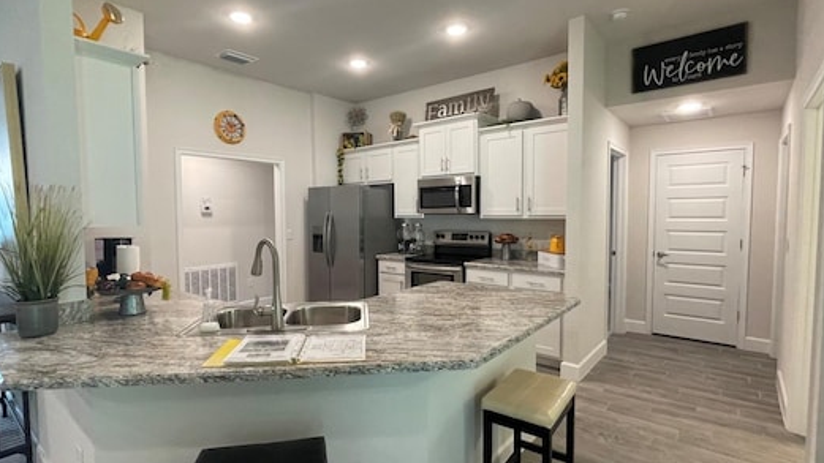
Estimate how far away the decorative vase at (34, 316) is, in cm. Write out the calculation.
Endpoints: (15, 318), (59, 318)
Real span: about 16.7 cm
Span in the image = 59 - 15 = 44 px
Focal length: about 420 px
Depth = focal length * real span / span in the image = 420 * 16.7 / 44 = 159.4 cm
